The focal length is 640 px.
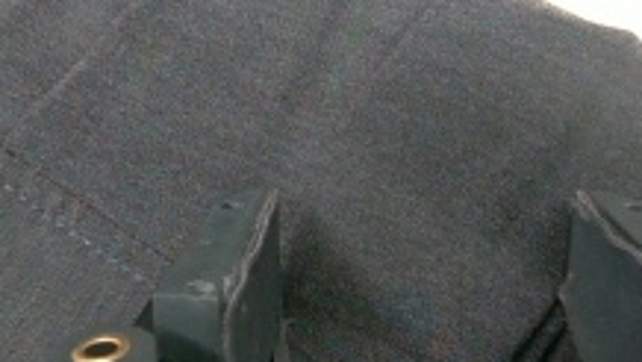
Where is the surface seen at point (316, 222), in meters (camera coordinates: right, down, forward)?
(0.000, 0.007, 0.103)

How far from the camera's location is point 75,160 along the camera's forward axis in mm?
119

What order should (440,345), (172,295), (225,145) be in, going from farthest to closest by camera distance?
(225,145) → (440,345) → (172,295)

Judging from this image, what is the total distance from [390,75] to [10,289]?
74mm

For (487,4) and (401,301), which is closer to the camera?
(401,301)

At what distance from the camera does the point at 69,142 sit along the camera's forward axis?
121mm

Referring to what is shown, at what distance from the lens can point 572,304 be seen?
0.089m

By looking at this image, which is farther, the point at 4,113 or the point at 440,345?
the point at 4,113

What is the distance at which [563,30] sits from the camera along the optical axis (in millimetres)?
115

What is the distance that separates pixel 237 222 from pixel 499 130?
4.7 centimetres

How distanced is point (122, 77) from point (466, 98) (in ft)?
0.217

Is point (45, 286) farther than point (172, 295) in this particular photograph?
Yes

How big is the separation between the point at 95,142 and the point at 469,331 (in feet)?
0.244

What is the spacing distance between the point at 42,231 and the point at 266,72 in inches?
1.91

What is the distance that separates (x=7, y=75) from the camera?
13.3 cm

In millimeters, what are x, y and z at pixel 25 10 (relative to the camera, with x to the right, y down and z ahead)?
(-63, -36, 141)

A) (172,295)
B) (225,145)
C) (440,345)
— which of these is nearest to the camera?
(172,295)

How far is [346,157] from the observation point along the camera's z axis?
0.108 m

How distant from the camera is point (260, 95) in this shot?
4.71 inches

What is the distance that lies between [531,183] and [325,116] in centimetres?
3.7

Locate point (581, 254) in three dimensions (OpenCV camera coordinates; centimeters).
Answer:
(3.6, 1.0, 8.6)

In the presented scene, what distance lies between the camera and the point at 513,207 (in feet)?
0.325

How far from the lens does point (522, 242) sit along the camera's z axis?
97mm
